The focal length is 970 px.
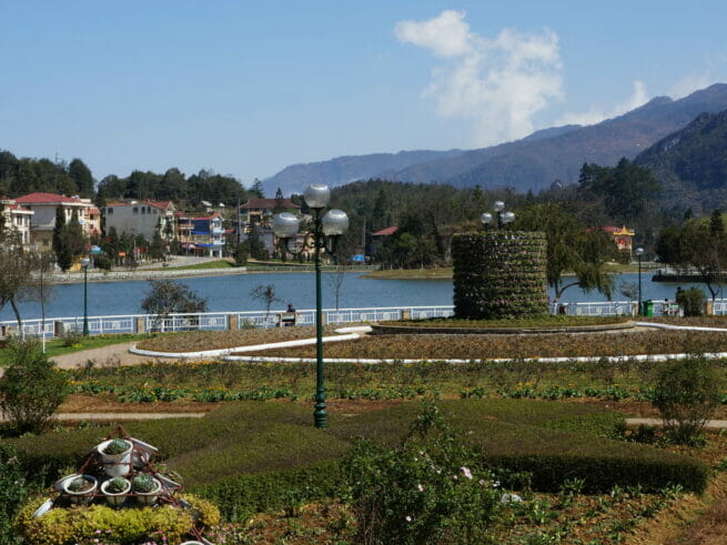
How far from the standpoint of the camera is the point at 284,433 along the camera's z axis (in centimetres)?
1100

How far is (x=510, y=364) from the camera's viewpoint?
19362 millimetres

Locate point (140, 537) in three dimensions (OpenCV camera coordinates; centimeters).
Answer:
(-128, 152, 557)

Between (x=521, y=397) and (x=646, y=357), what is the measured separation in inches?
220

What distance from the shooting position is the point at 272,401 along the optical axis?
15915mm

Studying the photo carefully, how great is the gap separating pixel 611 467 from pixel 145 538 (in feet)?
19.1

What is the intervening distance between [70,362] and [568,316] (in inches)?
533

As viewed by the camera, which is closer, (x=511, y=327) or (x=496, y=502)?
(x=496, y=502)

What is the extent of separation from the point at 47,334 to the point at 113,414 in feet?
61.3

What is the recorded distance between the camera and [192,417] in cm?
1340

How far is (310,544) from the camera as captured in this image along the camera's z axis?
26.6 ft

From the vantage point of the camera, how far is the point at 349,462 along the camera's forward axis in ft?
21.0

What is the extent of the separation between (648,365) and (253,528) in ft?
40.0

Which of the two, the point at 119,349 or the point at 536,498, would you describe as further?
the point at 119,349

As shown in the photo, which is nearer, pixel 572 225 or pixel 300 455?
pixel 300 455

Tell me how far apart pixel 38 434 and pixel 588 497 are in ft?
23.7

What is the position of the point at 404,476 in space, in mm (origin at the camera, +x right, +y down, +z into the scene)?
(251, 1253, 5974)

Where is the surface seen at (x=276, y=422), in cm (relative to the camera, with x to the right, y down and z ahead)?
(-109, 189, 1228)

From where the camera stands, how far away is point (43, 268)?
4646 centimetres

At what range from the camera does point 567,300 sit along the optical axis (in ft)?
226

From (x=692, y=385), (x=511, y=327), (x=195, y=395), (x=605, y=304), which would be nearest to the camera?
(x=692, y=385)

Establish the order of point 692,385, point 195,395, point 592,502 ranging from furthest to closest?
point 195,395, point 692,385, point 592,502

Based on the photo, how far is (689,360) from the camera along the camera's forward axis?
11779 mm
